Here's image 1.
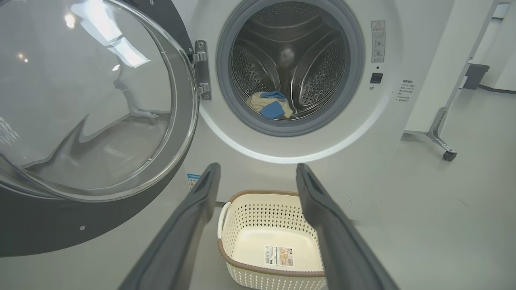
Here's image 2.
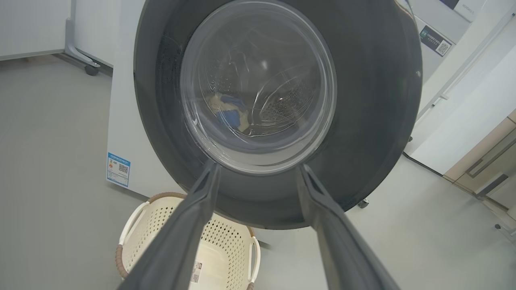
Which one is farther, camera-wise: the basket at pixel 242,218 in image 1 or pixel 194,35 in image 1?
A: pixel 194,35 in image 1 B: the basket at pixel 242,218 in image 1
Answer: B
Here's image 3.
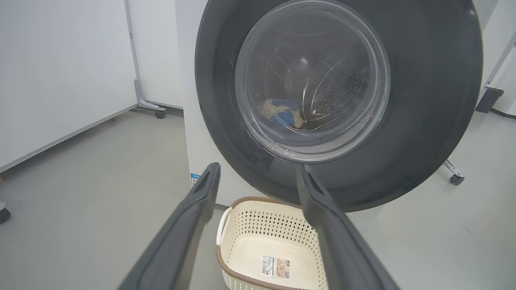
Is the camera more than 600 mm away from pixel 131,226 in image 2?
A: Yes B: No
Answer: B
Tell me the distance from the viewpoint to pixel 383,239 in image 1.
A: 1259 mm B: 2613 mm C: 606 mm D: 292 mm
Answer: C
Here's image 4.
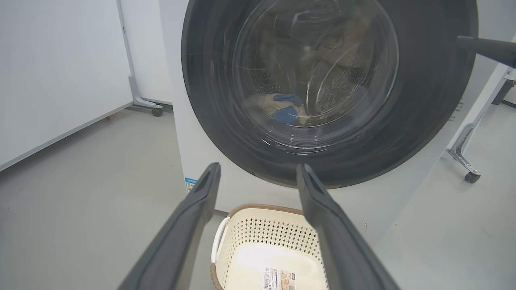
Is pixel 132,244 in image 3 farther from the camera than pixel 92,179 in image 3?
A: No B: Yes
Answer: A
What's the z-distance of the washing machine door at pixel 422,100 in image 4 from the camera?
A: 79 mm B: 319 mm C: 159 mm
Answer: B
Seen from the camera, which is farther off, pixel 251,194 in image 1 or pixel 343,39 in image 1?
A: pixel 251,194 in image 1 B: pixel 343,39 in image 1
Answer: A
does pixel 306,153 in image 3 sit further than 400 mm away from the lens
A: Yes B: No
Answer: A
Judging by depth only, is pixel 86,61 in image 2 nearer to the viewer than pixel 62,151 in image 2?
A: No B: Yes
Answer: A
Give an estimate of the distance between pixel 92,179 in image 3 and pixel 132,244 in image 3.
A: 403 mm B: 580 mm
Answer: A
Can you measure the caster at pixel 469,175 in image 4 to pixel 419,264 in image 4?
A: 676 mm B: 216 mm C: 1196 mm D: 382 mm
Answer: A
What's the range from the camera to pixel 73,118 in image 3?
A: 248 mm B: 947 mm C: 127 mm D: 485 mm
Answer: B
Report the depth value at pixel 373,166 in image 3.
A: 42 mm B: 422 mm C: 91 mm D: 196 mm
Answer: B
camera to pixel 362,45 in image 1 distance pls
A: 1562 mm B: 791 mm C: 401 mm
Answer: C
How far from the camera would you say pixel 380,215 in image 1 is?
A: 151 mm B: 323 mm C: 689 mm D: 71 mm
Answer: C
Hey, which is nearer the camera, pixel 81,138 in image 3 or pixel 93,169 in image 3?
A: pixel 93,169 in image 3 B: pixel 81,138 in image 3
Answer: A
